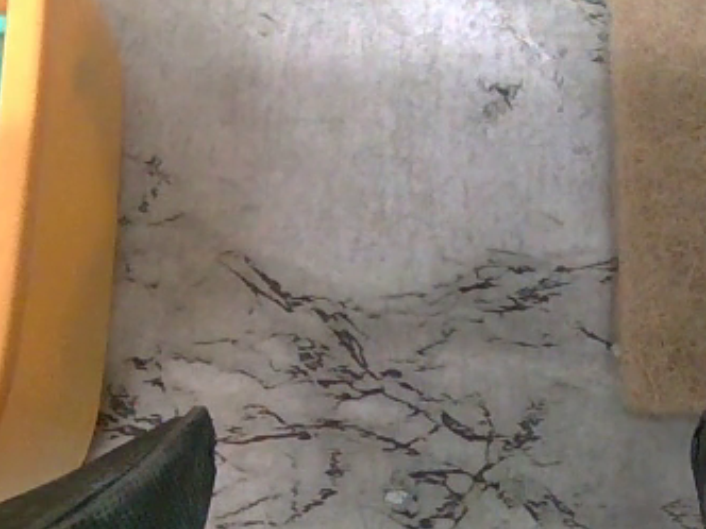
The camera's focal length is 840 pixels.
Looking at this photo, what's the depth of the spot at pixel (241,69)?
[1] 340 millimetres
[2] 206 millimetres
2

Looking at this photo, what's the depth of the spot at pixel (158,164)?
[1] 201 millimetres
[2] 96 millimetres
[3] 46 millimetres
1

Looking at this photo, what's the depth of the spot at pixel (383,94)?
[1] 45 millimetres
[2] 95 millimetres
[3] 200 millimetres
3

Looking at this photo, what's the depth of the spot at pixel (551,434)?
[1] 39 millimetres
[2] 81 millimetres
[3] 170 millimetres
3

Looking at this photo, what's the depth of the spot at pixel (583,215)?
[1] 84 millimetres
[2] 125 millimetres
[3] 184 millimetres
3

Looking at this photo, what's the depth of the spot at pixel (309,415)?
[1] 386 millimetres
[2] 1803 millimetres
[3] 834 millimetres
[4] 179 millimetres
4

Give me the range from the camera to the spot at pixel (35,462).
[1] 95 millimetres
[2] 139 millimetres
2

